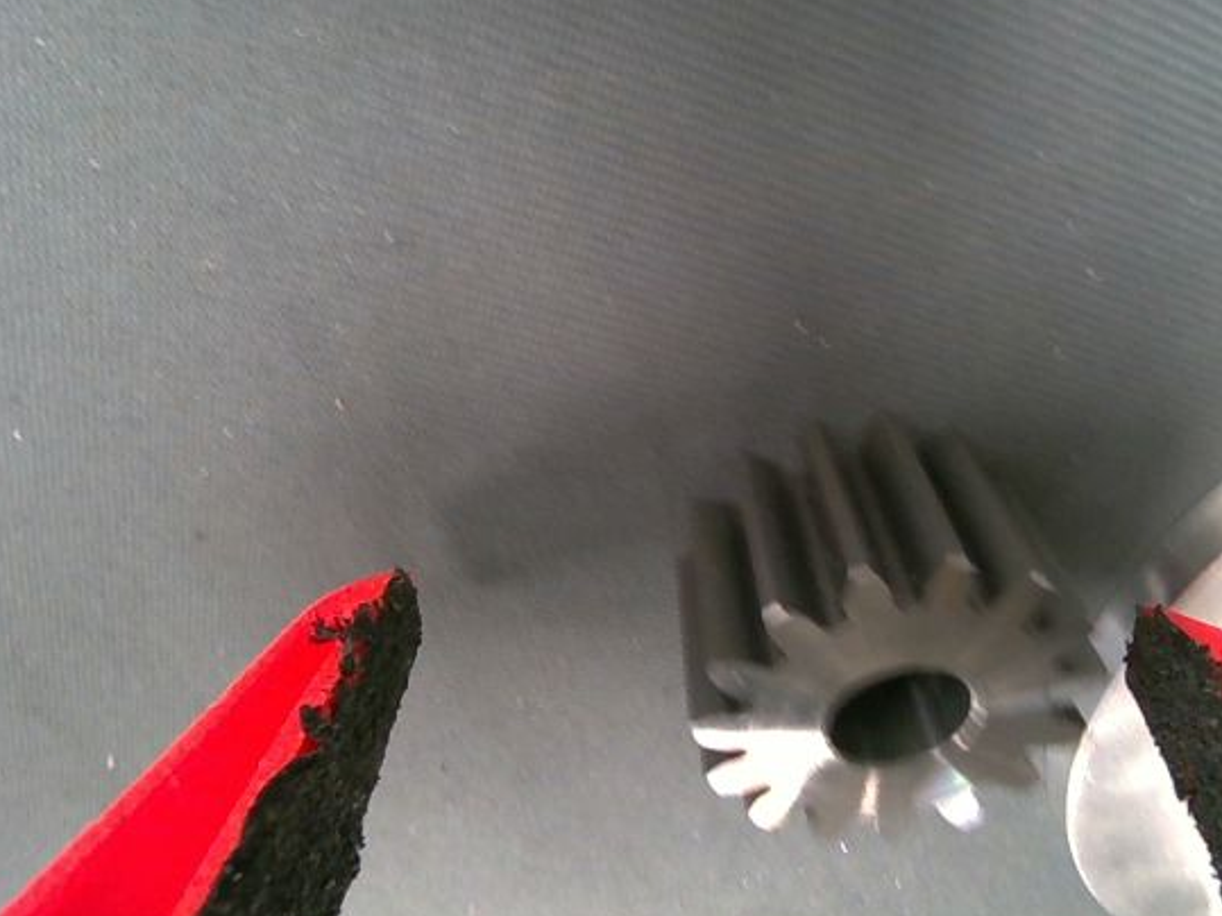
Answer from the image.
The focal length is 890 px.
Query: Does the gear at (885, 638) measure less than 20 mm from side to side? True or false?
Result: false
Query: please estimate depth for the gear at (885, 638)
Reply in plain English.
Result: The camera is separated from the gear at (885, 638) by 79 mm.
